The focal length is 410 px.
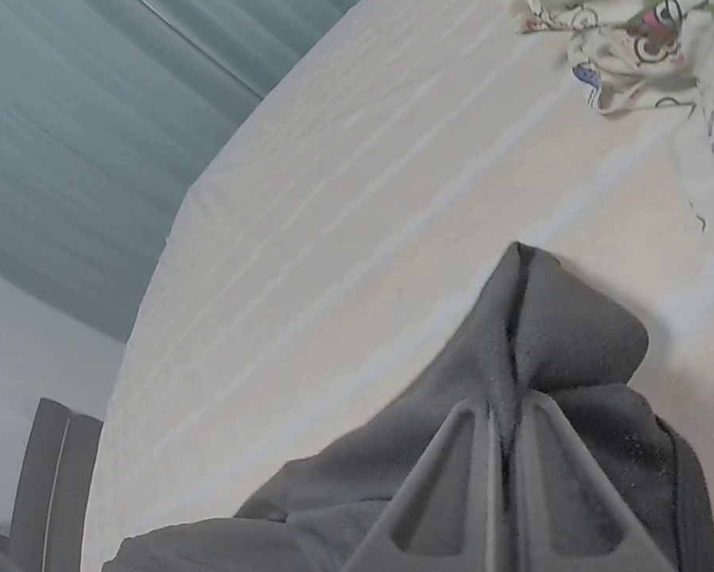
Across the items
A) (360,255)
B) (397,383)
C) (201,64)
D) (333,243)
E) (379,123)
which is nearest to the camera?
(397,383)

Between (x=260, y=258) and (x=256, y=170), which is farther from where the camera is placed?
(x=256, y=170)

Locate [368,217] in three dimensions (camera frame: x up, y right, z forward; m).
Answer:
(0.051, 0.008, 0.317)

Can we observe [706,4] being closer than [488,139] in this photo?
Yes

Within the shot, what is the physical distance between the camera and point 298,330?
32.9cm

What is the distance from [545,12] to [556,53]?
8.5cm

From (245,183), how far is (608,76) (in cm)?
64.2

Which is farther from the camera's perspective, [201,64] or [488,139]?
[201,64]

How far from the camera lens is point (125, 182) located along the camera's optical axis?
1.661 m

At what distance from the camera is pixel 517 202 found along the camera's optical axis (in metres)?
0.201

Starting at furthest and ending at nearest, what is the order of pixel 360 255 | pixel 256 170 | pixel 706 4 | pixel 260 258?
pixel 256 170 > pixel 260 258 > pixel 360 255 > pixel 706 4

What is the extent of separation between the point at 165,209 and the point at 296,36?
93.8 centimetres

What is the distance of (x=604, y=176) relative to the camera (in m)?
0.162

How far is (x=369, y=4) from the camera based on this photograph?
0.793 m

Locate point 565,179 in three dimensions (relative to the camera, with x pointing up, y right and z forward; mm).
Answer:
(51, 103, 180)

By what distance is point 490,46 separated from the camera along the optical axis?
29.1 cm

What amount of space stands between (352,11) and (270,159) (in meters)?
0.535

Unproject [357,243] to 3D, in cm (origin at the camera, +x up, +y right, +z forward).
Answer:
(3.1, 0.0, 31.2)

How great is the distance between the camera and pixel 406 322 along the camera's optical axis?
0.768 feet

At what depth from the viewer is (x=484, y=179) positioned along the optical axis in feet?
0.753

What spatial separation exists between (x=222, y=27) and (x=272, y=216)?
3.668 ft

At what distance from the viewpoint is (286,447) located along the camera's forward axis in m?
0.278

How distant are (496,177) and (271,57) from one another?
4.484 feet
